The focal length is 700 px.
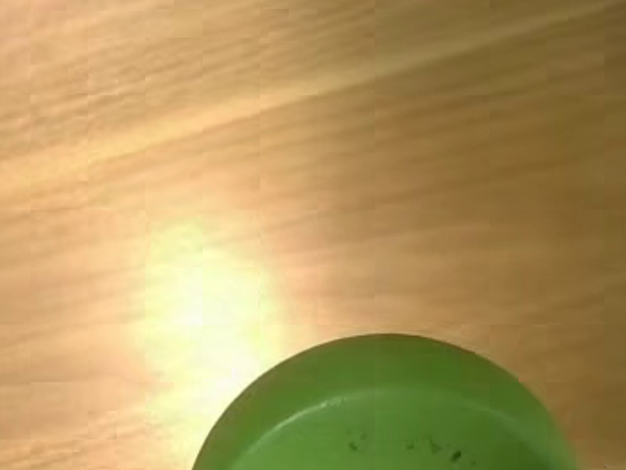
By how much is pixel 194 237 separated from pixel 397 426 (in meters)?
0.165

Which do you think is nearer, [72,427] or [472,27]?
[472,27]

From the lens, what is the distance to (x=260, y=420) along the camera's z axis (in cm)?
8.1

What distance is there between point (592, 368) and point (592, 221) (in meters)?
0.053

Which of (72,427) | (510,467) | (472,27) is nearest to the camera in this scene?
(510,467)

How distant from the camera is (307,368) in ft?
0.282

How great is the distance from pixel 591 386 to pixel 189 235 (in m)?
0.149

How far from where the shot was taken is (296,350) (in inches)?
9.44

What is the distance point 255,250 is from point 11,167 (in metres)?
0.080

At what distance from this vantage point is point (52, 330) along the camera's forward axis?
9.50 inches

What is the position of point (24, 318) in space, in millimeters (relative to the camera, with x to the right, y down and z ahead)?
(-95, 28, 241)

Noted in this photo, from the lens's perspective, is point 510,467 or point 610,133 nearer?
point 510,467

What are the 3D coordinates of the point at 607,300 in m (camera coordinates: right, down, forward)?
(0.101, 0.022, 0.233)

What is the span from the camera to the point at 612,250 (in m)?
0.230

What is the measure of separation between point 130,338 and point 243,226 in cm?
5.5

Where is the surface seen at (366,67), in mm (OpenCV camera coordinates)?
(17, -52, 222)

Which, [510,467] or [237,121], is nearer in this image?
[510,467]

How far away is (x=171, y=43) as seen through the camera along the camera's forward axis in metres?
0.223

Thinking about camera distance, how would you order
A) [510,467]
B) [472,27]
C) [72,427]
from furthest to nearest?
1. [72,427]
2. [472,27]
3. [510,467]

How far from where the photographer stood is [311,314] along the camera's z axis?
0.237 metres

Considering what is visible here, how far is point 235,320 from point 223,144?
0.058m

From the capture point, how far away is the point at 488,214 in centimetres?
22.9

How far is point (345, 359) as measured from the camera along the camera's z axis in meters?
0.085
